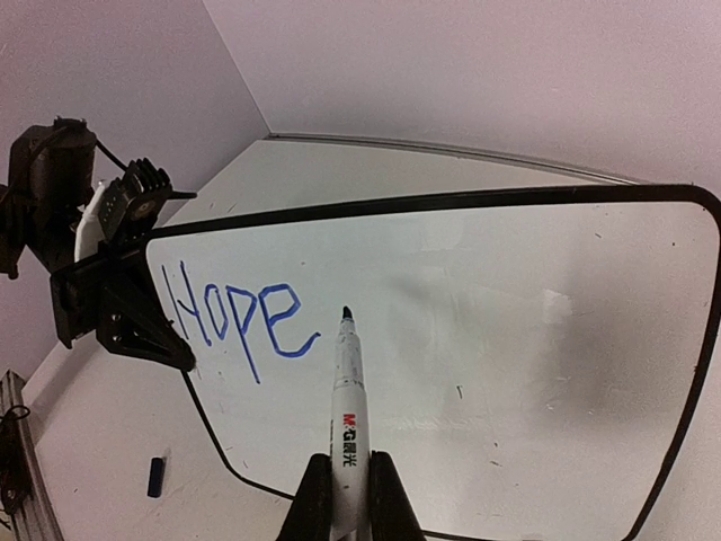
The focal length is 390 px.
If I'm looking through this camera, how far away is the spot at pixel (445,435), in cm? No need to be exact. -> 18 cm
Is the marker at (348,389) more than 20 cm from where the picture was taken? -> no
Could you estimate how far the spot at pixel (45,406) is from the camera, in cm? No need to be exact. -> 46 cm
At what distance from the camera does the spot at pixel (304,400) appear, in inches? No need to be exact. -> 8 in
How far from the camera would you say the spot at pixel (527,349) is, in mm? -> 146 mm
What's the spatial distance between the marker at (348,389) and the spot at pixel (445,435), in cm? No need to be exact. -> 10 cm
